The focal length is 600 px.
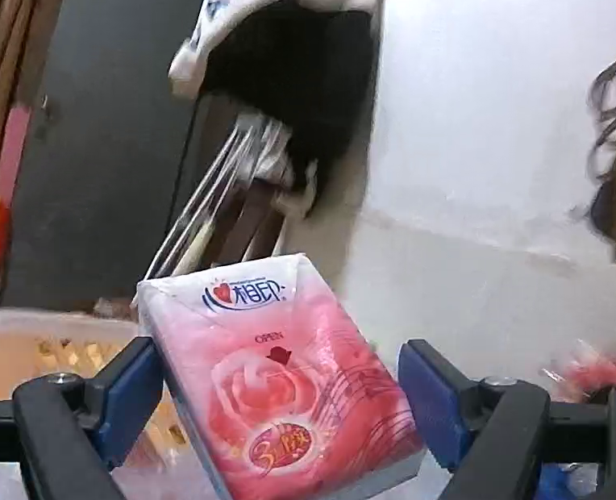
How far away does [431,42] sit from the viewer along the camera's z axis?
1322 millimetres

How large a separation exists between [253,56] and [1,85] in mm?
1608

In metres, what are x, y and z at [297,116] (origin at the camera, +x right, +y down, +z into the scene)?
(-0.023, -0.315, 1.400)

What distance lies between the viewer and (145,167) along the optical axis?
2.726m

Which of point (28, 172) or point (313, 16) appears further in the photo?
point (28, 172)

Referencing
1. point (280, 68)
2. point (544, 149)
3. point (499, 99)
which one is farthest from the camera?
point (280, 68)

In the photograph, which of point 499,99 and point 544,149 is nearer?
point 544,149

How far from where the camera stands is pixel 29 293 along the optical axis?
2549mm

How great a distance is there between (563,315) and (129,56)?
7.514 feet

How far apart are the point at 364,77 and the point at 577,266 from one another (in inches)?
31.64

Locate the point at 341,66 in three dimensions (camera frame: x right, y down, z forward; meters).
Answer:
(0.086, -0.455, 1.448)

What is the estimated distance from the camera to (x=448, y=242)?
1.176 m

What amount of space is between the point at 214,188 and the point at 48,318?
171.3 cm

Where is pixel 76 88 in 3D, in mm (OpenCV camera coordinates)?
(-1038, -719, 2486)

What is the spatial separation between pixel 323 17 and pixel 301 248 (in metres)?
0.632

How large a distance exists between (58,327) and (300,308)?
25.1 cm

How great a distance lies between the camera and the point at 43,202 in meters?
2.522

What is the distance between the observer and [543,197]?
0.985 meters

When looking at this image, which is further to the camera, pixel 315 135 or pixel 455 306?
pixel 315 135

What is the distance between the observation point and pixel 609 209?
0.644 metres

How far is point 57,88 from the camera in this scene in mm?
2443

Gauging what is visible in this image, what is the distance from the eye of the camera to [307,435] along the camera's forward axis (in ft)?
0.425

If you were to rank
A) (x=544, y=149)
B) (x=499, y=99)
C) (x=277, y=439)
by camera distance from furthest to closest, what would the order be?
(x=499, y=99) → (x=544, y=149) → (x=277, y=439)
